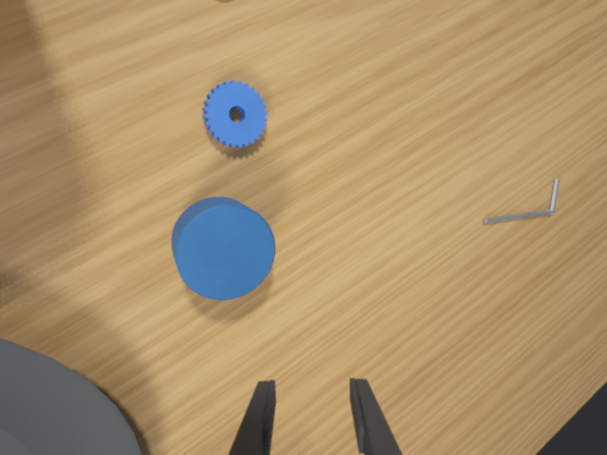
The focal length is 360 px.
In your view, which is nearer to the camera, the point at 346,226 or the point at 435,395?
the point at 346,226

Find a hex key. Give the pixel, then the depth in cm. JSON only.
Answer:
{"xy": [532, 213], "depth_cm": 29.7}

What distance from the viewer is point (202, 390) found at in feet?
0.698

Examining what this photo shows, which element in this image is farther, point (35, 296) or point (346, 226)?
point (346, 226)

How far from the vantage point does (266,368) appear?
0.748 ft

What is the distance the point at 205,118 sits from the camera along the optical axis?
6.97 inches

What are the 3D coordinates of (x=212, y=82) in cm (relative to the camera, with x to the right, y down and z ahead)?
(-4.5, -7.1, 17.9)

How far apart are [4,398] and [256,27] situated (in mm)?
210

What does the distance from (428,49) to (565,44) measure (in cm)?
13.4

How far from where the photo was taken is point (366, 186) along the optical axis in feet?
0.751

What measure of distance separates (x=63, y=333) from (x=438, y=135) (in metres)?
0.246

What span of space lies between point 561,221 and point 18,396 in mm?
401

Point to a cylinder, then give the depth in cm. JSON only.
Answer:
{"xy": [222, 248], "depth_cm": 17.1}

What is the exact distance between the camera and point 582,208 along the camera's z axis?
0.331 m

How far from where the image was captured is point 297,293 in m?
0.225

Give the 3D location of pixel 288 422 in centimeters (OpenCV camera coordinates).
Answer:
(-1.0, 13.2, 24.5)

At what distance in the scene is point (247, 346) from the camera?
21.9cm

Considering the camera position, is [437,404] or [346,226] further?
[437,404]

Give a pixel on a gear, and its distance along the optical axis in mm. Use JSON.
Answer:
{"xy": [222, 108], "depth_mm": 176}

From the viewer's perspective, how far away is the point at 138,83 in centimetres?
16.6
